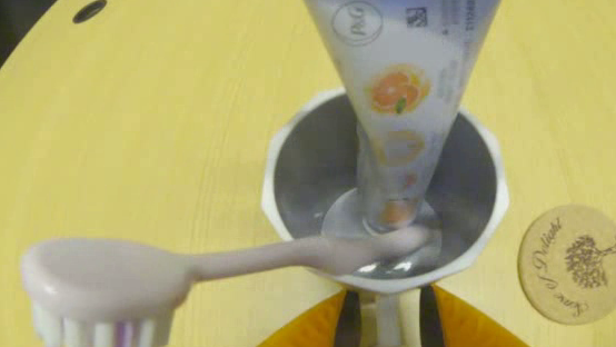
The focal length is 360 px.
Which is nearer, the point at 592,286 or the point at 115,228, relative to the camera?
the point at 592,286

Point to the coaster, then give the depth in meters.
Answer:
(575, 263), 0.185 meters

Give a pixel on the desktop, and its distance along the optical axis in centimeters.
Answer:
[122, 107], 29.2 centimeters

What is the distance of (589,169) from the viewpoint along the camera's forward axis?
212 millimetres

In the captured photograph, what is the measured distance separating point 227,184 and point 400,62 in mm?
194

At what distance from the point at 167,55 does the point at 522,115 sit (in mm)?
330

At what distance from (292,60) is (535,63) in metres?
0.223

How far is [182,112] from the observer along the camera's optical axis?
0.912 ft

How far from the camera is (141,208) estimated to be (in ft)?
0.802

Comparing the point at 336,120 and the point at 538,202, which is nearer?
the point at 336,120

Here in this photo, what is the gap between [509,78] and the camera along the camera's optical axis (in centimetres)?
25.8

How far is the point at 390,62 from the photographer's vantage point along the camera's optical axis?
71 millimetres

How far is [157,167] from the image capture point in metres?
0.258

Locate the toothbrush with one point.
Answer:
[145, 279]

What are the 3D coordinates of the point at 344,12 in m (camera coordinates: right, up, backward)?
(0.006, 0.035, -0.062)

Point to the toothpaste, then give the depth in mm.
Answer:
(400,62), 70 mm

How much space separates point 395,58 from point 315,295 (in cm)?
17.6

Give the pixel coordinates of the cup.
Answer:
(300, 179)

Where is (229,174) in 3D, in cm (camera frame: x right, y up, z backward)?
(-5.6, -0.1, -24.8)

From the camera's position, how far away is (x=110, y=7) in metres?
0.392

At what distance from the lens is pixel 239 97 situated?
10.92 inches

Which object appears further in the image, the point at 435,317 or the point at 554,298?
the point at 554,298
